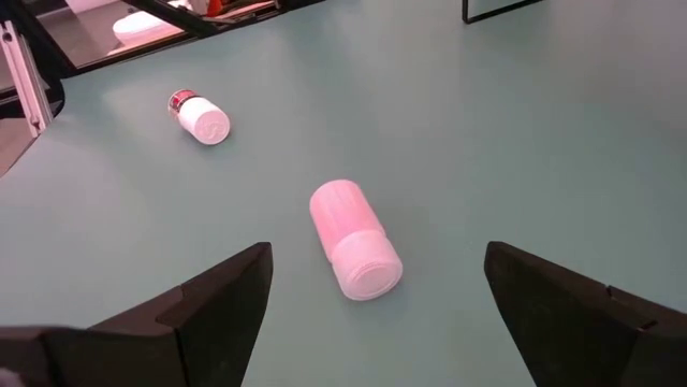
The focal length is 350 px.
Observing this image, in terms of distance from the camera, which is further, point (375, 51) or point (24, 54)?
point (24, 54)

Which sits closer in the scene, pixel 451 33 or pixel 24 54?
pixel 451 33

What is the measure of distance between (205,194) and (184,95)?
0.116 m

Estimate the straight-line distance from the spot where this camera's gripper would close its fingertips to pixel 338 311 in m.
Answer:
0.082

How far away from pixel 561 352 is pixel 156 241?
0.249m

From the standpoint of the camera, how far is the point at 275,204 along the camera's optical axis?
0.805 ft

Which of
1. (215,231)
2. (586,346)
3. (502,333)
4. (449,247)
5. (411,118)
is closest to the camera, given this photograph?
(586,346)

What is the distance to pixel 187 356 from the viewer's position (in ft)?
0.199

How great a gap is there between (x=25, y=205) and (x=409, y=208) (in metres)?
0.343

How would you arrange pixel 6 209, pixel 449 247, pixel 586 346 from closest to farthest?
1. pixel 586 346
2. pixel 449 247
3. pixel 6 209

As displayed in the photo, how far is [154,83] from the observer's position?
451mm

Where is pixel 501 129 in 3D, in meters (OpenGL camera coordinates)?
(0.113, 0.047, -0.250)

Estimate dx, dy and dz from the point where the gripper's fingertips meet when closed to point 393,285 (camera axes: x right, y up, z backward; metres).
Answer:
(0.014, -0.027, -0.065)

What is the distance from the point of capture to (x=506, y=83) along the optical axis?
0.289 m

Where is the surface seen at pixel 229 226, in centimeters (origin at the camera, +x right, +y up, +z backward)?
(-8.0, -2.2, -24.0)

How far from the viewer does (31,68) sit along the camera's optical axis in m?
0.448

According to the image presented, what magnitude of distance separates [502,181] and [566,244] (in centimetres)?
5.4

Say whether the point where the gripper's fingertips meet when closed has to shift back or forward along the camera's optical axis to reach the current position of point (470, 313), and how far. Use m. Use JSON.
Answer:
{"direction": "forward", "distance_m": 0.054}

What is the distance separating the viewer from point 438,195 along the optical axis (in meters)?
0.220

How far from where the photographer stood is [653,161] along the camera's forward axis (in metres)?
0.202

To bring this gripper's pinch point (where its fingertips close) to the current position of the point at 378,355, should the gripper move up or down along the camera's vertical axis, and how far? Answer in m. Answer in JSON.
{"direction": "down", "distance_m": 0.055}

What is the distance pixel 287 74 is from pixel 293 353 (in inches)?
12.01

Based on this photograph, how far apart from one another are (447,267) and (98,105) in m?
0.476

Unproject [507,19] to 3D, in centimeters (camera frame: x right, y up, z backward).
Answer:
(17.4, 18.7, -37.0)

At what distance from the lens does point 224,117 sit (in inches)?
12.17

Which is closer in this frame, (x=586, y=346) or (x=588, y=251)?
(x=586, y=346)

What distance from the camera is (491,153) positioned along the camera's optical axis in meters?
0.236
